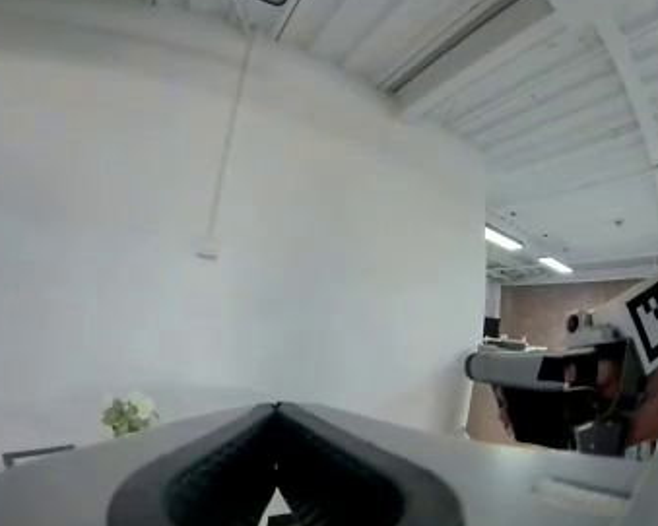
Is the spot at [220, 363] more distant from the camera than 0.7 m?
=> yes
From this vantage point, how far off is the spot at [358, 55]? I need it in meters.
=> roughly 1.580 m
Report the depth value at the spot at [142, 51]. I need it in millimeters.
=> roughly 1032 mm
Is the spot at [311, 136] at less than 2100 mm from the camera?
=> yes
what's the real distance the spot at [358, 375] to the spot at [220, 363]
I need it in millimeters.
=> roughly 715 mm
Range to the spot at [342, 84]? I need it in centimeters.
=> roughly 165.2 cm
